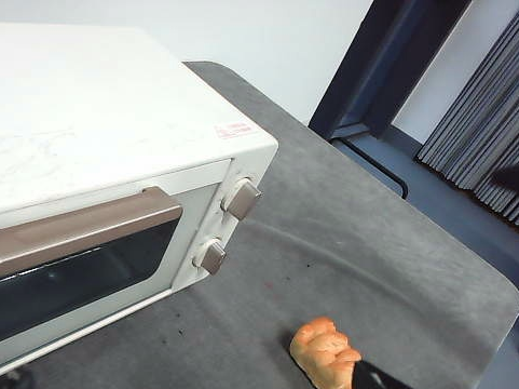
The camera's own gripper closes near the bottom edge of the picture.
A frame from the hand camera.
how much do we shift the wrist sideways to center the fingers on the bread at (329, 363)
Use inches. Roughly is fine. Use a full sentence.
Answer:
The lateral move that lines the hand up with the bread at (329, 363) is 5 in right.
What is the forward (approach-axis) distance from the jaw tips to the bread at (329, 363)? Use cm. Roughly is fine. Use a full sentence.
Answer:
Along the tool axis, the bread at (329, 363) sits beyond the tool tip by 33 cm.
